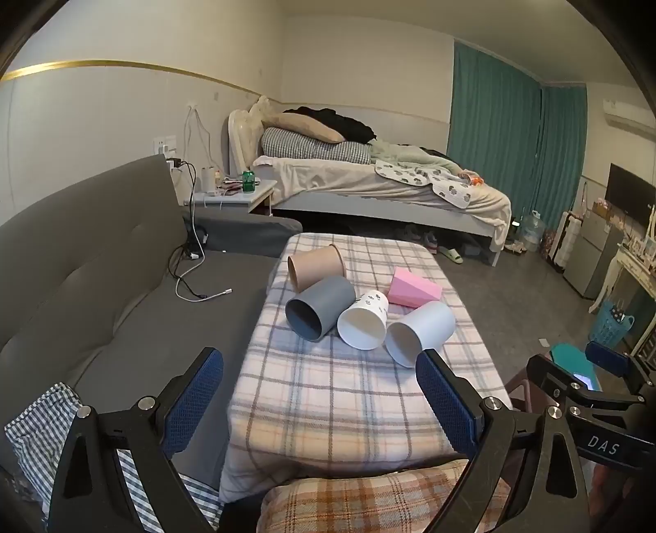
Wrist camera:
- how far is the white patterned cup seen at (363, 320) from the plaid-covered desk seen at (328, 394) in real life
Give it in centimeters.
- Estimated: 11.4 cm.
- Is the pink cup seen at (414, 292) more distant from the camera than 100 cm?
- No.
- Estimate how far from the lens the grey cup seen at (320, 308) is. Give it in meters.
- About 0.347 m.
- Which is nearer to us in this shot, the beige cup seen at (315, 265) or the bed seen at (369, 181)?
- Pretty sure it's the beige cup.
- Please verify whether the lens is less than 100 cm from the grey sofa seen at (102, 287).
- Yes.
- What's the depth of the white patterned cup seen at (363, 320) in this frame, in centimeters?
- Roughly 34.9 cm from the viewpoint.
